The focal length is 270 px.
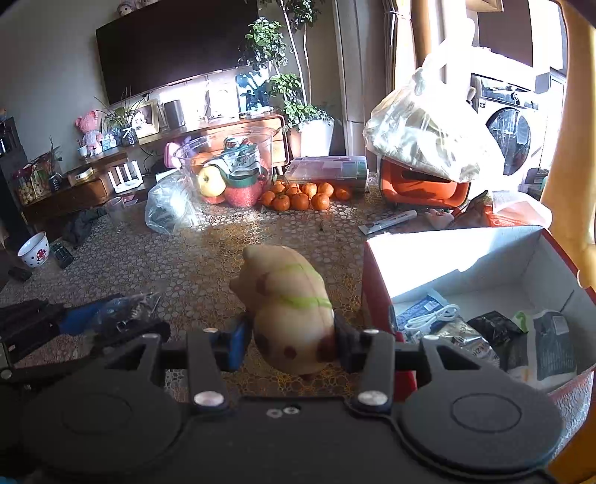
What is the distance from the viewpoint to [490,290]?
1.093ft

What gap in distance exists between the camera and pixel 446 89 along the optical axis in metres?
0.35

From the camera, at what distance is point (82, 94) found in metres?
1.44

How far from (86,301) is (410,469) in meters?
0.56

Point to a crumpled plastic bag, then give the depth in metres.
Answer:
(168, 209), 0.544 metres

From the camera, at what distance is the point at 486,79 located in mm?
1045

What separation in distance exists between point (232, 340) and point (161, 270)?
42.1 cm

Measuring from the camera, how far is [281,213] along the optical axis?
0.57 meters

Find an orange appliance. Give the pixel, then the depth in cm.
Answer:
(421, 186), 48.5 cm

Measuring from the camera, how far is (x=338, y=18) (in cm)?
117.2

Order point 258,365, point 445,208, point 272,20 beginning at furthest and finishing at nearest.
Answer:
point 272,20
point 445,208
point 258,365

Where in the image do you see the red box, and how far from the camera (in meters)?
[376, 283], 0.257 meters

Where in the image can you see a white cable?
(432, 317)

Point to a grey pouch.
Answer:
(551,346)

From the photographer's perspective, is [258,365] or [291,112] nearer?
[258,365]

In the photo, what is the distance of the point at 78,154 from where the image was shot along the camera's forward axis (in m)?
1.72

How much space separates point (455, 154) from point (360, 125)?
130.2cm

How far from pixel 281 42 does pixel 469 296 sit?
5.556ft

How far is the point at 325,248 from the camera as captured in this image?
0.47m

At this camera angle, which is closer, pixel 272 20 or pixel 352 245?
pixel 352 245

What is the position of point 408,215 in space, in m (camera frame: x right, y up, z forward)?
(0.221, 0.073, 0.493)

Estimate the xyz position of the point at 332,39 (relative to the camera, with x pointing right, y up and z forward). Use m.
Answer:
(0.253, 1.339, 1.338)
